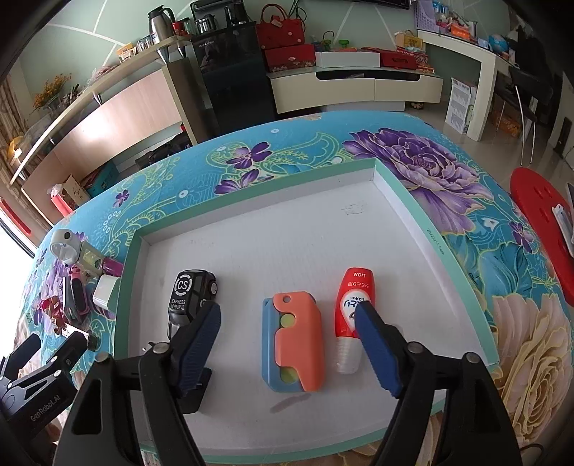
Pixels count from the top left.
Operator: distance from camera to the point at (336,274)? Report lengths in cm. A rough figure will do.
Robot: 18 cm
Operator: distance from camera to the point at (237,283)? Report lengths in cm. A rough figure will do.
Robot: 19 cm
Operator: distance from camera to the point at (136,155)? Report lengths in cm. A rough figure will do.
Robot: 134 cm
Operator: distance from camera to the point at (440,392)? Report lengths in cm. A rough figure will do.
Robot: 11 cm
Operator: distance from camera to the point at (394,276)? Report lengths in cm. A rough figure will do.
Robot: 17 cm
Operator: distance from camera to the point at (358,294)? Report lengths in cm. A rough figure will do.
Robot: 14 cm
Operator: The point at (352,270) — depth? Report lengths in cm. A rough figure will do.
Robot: 16 cm
